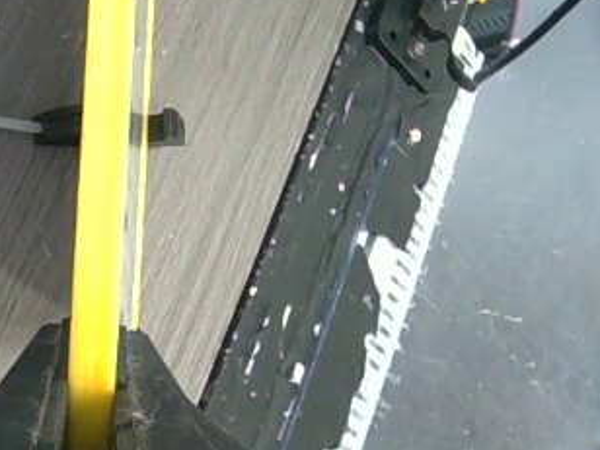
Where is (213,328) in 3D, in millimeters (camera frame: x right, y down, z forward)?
(-46, 54, 442)

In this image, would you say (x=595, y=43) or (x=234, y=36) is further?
(x=595, y=43)

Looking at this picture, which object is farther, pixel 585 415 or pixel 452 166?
pixel 585 415

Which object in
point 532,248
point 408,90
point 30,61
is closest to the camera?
point 30,61

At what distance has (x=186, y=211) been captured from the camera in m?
0.430

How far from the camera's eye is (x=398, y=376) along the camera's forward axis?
0.556 metres

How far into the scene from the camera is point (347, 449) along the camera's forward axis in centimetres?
51.7

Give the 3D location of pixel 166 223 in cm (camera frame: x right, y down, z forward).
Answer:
(-6.8, -0.1, 42.1)

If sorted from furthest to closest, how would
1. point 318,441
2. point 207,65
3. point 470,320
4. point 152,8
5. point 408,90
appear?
point 470,320, point 408,90, point 318,441, point 207,65, point 152,8

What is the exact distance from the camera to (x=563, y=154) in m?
0.722

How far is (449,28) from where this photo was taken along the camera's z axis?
0.594 metres

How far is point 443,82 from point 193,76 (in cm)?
21.9

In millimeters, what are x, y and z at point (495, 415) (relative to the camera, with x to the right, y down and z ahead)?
(133, 135, 638)

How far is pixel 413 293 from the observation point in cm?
57.1

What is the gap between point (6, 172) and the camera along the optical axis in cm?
35.3

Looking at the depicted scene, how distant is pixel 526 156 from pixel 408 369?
207 mm

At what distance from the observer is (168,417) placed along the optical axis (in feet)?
0.322

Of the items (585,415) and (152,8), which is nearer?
(152,8)

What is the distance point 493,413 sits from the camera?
0.635 meters

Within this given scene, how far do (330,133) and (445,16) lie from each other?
136 millimetres

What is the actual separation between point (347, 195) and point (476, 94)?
0.158m

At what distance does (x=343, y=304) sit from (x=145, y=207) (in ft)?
0.515

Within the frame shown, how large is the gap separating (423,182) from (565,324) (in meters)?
0.211
